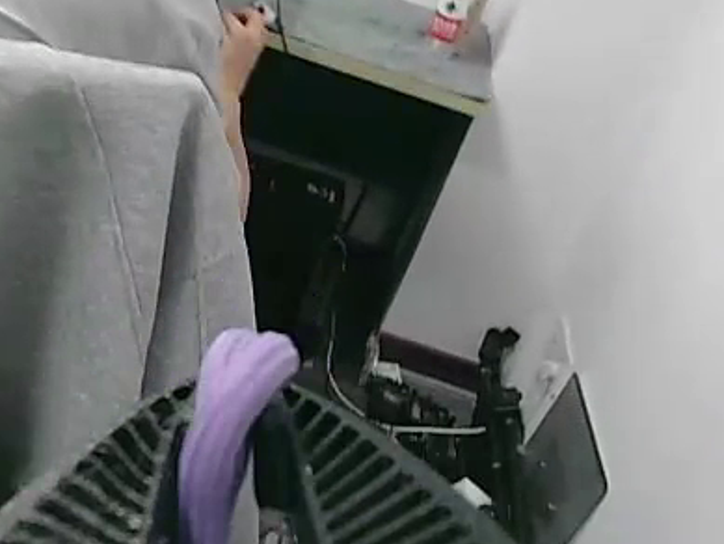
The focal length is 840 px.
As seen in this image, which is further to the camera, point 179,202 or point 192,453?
point 179,202

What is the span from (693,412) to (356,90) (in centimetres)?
99.5

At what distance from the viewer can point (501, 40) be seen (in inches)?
75.71

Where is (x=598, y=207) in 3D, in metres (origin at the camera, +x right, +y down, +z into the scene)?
(0.412, -0.113, 1.508)

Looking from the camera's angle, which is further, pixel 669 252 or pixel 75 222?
pixel 669 252

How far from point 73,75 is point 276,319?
144.8 centimetres

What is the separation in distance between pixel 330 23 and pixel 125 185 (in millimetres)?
1293

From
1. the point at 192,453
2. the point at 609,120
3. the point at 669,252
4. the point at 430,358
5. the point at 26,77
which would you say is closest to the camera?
the point at 192,453

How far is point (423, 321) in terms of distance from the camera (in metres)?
2.011

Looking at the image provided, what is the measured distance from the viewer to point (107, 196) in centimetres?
50.1

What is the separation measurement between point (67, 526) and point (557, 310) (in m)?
1.504

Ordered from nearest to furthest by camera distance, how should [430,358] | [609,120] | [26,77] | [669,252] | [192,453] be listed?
[192,453], [26,77], [669,252], [609,120], [430,358]

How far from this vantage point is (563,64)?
178.3cm

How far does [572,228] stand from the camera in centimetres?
159.6

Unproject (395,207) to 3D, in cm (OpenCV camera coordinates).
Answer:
(7.6, -14.7, 193.2)

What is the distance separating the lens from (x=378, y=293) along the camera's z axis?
6.630 ft

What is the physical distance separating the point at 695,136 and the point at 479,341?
76.2 cm

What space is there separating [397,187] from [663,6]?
26.70 inches

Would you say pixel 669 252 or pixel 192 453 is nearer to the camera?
pixel 192 453

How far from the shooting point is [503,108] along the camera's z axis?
1818mm

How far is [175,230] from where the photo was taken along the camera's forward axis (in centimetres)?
52.8

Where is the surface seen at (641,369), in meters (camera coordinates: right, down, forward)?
(0.381, 0.133, 1.198)

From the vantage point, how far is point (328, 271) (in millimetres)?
2036
